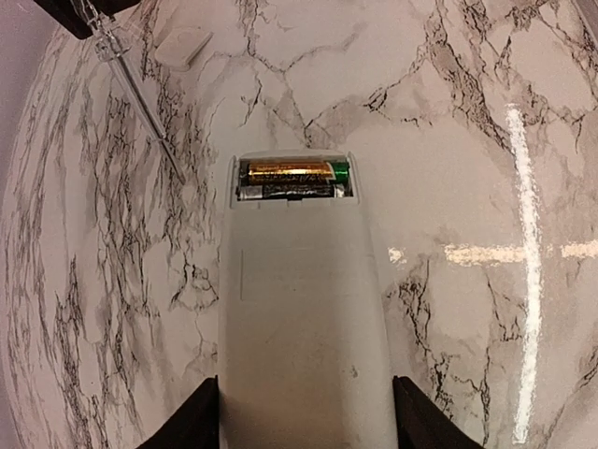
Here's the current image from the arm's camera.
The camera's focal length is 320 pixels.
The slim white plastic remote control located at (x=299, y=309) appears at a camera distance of 9.2 centimetres.
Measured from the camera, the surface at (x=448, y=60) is 12.9 centimetres away.
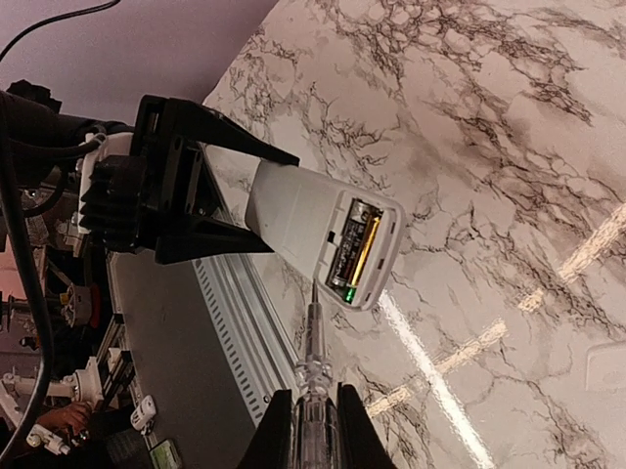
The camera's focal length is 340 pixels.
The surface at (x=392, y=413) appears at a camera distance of 28.6 centimetres.
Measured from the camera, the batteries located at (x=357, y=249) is 15.1 centimetres away.
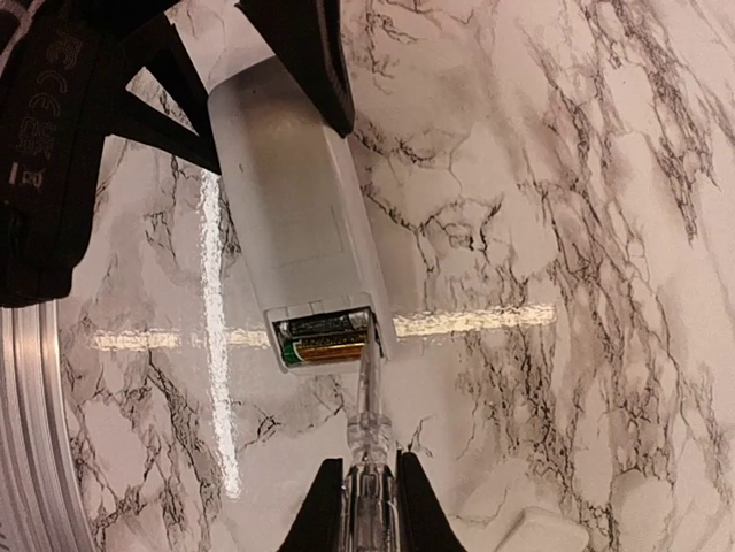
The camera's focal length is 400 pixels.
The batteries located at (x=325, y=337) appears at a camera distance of 15.7 centimetres.
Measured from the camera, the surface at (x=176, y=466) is 17.5 centimetres away.
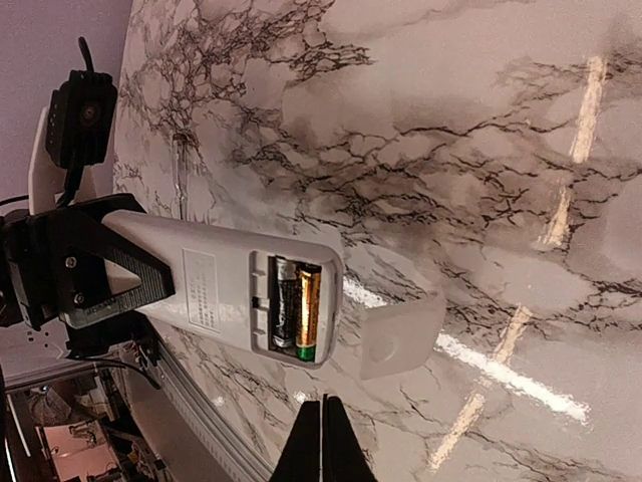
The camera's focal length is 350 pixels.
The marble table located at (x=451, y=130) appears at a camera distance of 15.3 centimetres.
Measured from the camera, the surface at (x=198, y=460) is 49.2 centimetres away.
